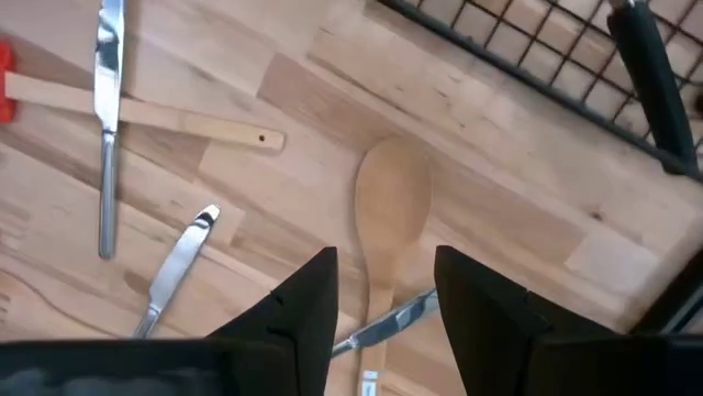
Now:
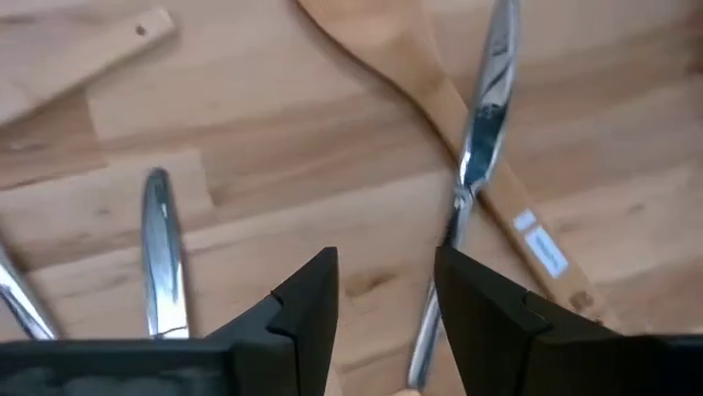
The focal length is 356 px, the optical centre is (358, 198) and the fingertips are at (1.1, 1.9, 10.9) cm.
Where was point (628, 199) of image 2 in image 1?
out of view
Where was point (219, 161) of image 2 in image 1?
[250, 226]
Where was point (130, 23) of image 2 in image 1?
[259, 130]
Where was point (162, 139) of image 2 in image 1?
[230, 193]
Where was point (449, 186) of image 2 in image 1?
[351, 332]
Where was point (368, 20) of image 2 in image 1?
[381, 225]
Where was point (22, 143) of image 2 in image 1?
[161, 139]
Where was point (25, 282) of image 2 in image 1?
[115, 204]
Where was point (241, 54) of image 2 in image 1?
[304, 187]
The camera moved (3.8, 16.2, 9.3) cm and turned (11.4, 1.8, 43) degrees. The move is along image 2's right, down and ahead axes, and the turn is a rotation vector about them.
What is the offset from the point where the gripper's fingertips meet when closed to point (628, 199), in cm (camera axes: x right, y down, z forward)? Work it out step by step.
Same point in image 1: out of view, so can't triangulate
Estimated depth ≈ 21.9 cm
Right of the camera ≈ 16.9 cm
Down from the camera ≈ 0.1 cm
From the fingertips = (right, down, depth) - fingertips = (16.9, 0.1, 21.9) - (1.1, 1.9, 10.9) = (15.8, -1.8, 11.0) cm
Between the fingers? no
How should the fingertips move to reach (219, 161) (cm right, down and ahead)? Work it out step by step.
Same point in image 1: (250, 226)
Lens distortion: small
With the camera's turn undone = (250, 226) rotated by (-11.4, -1.8, -43) degrees = (310, 369)
Disparity in y = 369 - 161 = 208 px
Pixels from centre = 369 - 198 = 171 px
Depth = (focal length * move down - pixels from centre * move ahead) / disparity = (356 * 16.2 - 171 * 9.3) / 208 = (5767.2 - 1590.3) / 208 = 4176.9 / 208 = 20.1 cm
Right of the camera = (x - centre x) * depth / focal length = (219 - 358) * 20.1 / 356 = -7.8 cm
Down from the camera = (y - centre y) * depth / focal length = (161 - 198) * 20.1 / 356 = -2.1 cm
From the fingertips = (right, down, depth) - fingertips = (-7.8, -2.1, 20.1) - (1.1, 1.9, 10.9) = (-8.9, -4.0, 9.2) cm
Between the fingers? no
